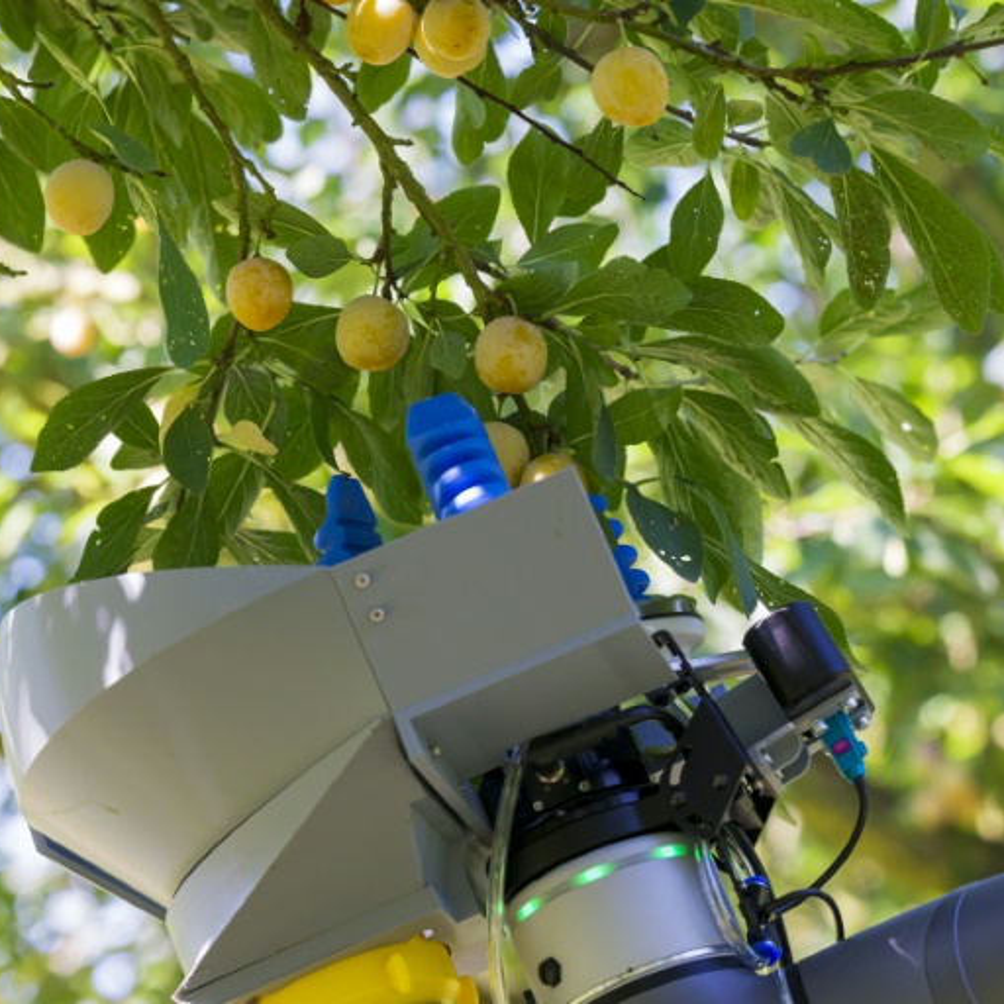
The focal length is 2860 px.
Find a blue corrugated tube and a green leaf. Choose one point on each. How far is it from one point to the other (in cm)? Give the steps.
Blue corrugated tube: at (453, 455), depth ~ 104.2 cm
Green leaf: at (940, 240), depth ~ 121.8 cm
Difference in the image plane ~ 22.4 cm
Depth difference = 121.8 - 104.2 = 17.6 cm
Straight-line distance = sqrt(difference in the image plane**2 + depth difference**2) = sqrt(22.4**2 + 17.6**2) = 28.5 cm
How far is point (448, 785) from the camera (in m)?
1.004
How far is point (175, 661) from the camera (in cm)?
99.2
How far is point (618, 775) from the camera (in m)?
1.014
